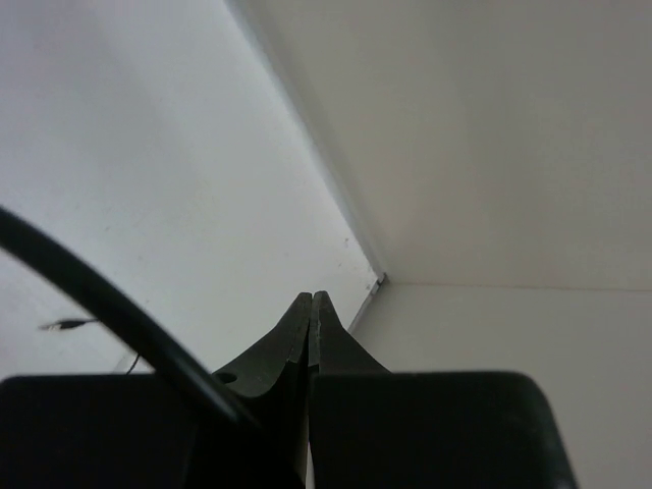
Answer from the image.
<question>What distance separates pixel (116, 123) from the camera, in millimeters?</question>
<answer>405 mm</answer>
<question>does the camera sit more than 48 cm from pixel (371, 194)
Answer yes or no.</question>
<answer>yes</answer>
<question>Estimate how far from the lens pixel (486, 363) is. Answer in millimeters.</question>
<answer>598 mm</answer>
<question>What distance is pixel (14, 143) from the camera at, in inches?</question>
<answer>13.5 in</answer>
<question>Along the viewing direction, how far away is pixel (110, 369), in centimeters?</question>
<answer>39.6 cm</answer>
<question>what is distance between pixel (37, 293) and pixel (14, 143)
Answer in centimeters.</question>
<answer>13.2 cm</answer>
